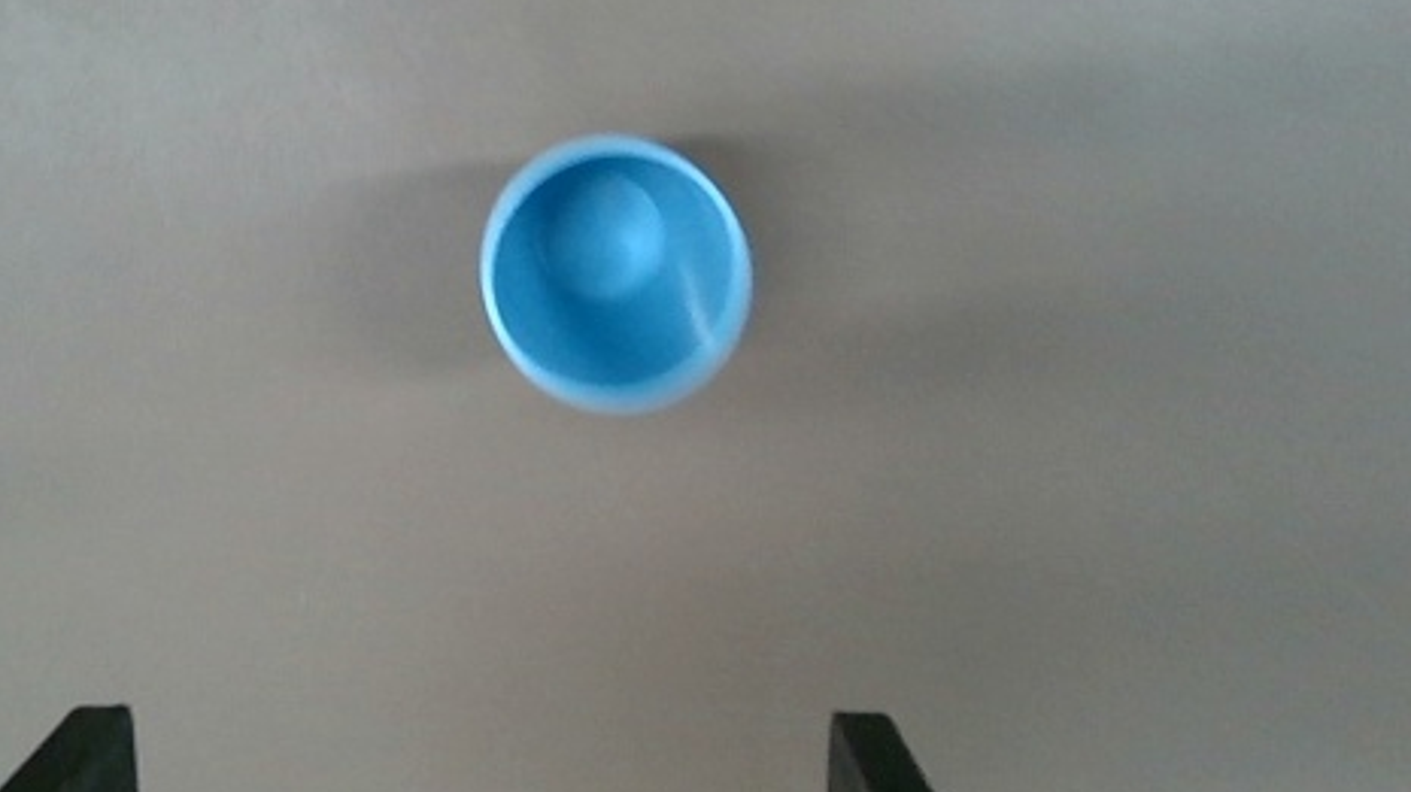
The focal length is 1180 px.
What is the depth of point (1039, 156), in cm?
43.9
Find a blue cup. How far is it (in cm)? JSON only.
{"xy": [617, 280], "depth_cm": 43.2}
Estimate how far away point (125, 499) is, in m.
0.460
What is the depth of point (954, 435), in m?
0.459
